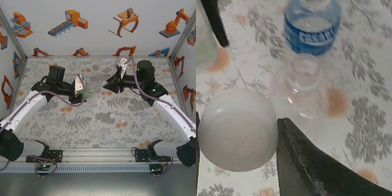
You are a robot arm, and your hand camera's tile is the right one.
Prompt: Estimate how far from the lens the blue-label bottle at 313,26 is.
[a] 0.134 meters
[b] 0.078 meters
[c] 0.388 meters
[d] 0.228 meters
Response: [c]

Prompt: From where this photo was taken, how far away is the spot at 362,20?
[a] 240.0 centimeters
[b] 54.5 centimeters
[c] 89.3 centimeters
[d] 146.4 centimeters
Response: [b]

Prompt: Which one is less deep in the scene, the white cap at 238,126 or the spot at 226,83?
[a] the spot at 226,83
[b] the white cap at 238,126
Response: [b]

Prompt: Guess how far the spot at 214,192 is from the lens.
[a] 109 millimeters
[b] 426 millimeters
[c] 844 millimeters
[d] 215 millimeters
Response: [b]

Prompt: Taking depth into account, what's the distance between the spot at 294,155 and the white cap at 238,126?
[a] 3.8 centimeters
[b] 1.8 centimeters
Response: [a]

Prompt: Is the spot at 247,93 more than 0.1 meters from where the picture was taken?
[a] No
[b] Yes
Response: [b]

